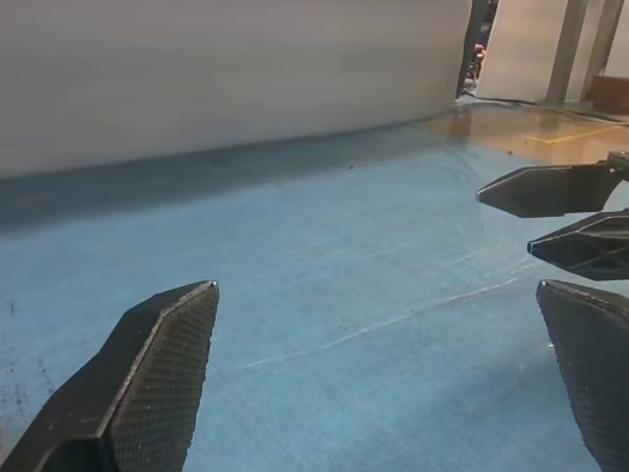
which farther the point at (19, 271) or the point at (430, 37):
The point at (430, 37).
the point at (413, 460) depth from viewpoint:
18.0 centimetres.
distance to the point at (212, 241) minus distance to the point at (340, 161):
-21.5 centimetres.
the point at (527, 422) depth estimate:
19.8 centimetres.
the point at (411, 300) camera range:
29.1 centimetres.
